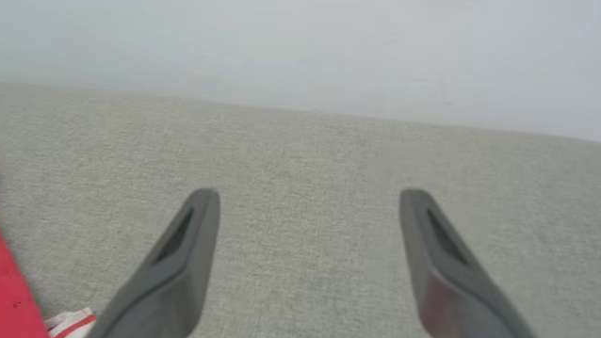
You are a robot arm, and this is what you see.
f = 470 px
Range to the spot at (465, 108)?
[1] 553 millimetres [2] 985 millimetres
1
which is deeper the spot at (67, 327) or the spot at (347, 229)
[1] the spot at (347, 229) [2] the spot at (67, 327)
1
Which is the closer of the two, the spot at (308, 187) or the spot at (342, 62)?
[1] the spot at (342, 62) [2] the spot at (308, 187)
2
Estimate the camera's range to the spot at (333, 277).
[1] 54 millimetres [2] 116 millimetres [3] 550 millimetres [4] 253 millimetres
4
